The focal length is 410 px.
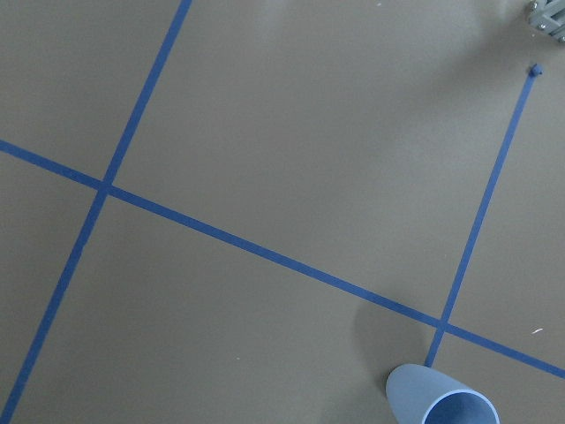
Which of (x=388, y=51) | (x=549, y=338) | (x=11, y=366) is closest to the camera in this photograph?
(x=11, y=366)

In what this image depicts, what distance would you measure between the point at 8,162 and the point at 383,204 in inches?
15.38

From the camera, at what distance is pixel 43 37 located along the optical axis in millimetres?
408

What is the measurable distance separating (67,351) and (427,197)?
0.417 metres

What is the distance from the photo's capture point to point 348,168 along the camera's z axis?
0.458 meters

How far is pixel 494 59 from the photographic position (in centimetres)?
48.7

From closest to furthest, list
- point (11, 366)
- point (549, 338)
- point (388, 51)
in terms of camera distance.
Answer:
point (11, 366)
point (388, 51)
point (549, 338)

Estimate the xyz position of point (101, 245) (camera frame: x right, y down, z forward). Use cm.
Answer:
(-18.3, 3.1, 41.6)

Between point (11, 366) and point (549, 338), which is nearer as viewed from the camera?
point (11, 366)

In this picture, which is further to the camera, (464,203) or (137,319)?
(464,203)

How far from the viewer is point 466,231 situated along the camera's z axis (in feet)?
1.575

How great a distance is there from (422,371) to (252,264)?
0.209 metres

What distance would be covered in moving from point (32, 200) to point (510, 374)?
564mm

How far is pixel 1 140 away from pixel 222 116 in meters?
0.217

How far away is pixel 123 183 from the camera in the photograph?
0.420 metres

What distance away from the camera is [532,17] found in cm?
48.6

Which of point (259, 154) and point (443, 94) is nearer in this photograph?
point (259, 154)

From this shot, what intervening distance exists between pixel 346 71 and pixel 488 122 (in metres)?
0.182

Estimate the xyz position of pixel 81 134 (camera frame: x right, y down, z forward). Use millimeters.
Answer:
(-203, -80, 413)

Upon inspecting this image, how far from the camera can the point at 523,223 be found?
1.614 feet

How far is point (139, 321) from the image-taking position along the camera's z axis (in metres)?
0.421

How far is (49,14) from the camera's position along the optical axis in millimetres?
409

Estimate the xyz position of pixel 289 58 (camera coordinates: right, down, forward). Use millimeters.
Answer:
(7, -170, 448)
